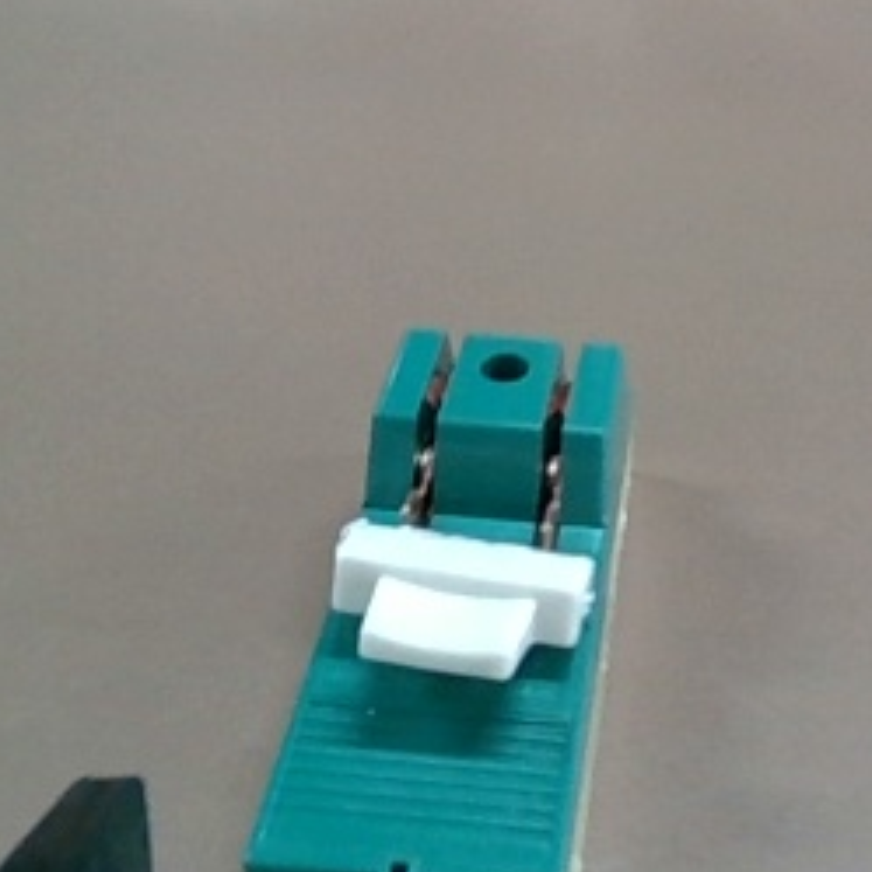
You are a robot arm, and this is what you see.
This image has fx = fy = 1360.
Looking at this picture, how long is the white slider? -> approximately 3.7 cm
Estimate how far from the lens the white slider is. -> approximately 19.6 cm
